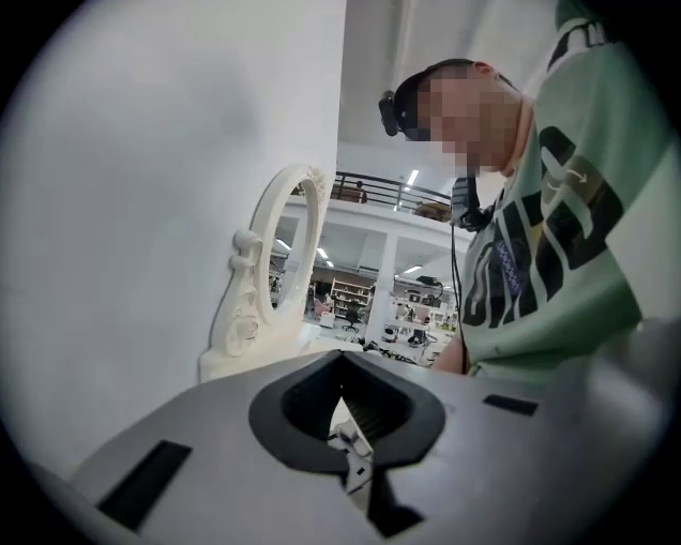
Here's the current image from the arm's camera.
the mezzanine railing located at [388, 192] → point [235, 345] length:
3914 mm.
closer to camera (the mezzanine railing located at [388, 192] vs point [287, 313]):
Point [287, 313].
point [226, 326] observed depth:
321 mm.
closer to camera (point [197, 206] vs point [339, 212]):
Point [197, 206].
